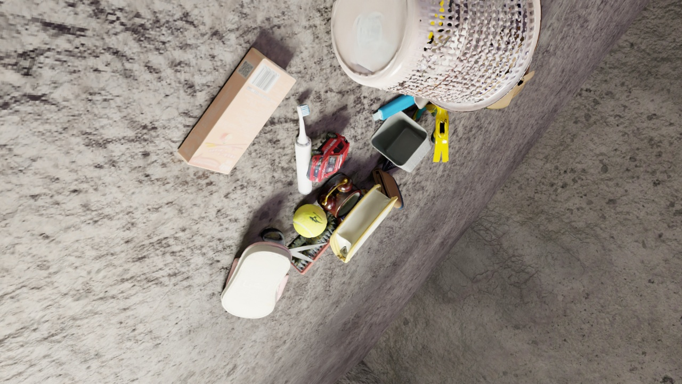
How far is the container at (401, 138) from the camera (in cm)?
101.5
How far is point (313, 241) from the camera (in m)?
1.03
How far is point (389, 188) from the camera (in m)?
1.13
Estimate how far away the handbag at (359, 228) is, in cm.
105.8
